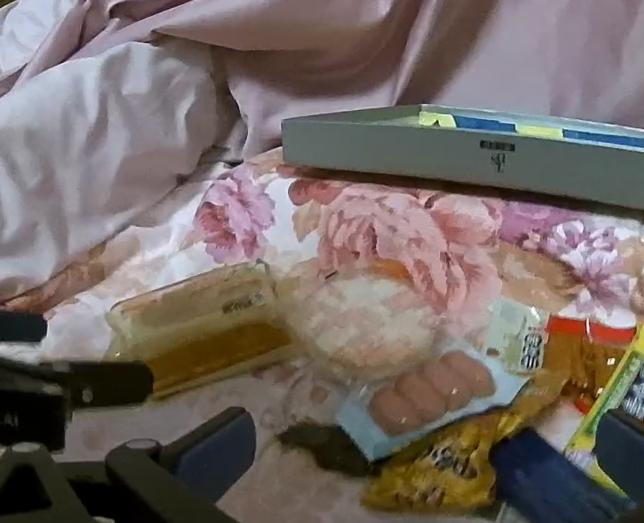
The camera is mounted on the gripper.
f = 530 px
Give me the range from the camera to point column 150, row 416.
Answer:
About 11.5 inches
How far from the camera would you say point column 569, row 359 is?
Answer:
About 10.5 inches
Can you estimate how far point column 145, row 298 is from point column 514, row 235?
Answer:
About 9.2 inches
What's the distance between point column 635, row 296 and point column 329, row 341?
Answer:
About 7.1 inches
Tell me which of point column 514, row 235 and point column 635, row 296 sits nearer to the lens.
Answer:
Point column 635, row 296
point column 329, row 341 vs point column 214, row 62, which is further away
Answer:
Point column 214, row 62
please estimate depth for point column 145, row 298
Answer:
About 12.6 inches
